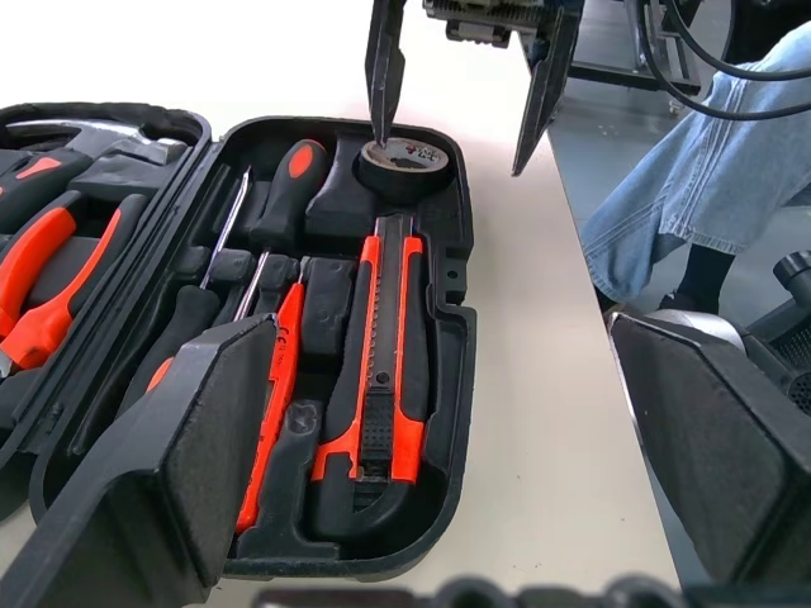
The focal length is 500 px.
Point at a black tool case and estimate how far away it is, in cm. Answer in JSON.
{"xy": [133, 490], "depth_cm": 5.8}
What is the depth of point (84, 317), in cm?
19.7
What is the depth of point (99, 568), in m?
0.055
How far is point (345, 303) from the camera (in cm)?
21.5
